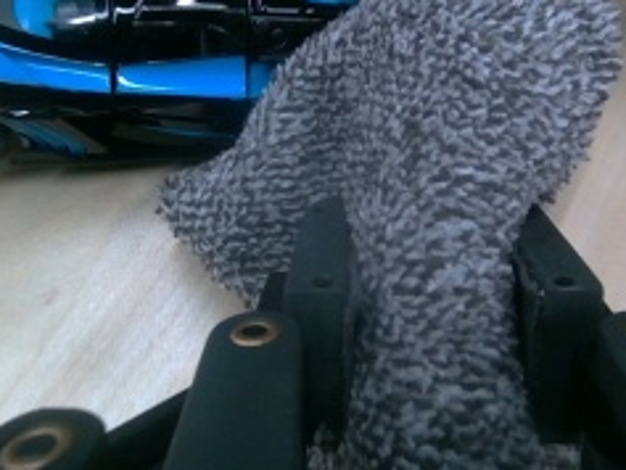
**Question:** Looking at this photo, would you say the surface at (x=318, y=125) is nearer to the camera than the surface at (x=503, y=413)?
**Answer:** nope

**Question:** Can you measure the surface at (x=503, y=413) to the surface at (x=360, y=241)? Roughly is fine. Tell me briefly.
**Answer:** roughly 3 cm

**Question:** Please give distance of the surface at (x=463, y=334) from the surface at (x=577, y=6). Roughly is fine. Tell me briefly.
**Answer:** 5 cm

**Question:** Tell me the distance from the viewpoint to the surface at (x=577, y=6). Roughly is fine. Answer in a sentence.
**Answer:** I'd say 8 cm.

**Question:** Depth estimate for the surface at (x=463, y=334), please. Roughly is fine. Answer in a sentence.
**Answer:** The camera is 7 cm from the surface at (x=463, y=334).

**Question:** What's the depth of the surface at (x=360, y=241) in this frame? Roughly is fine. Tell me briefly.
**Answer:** Roughly 8 cm.

